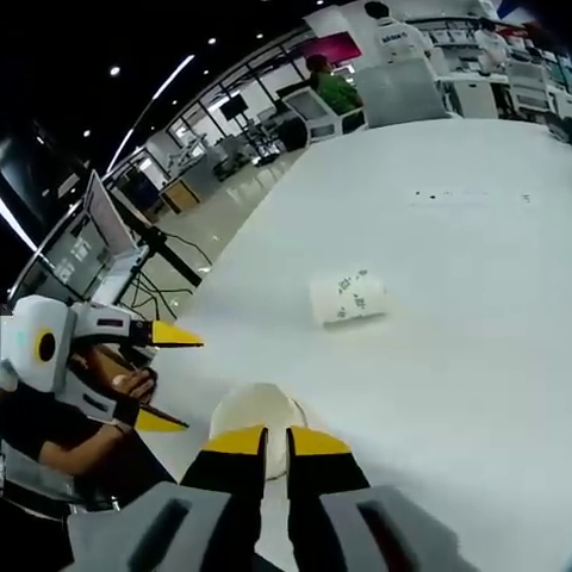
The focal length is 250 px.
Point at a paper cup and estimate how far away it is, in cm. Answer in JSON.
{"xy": [356, 294], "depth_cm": 27.1}
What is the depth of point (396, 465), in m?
0.183
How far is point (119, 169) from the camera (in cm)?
447.1
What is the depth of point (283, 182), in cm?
78.7
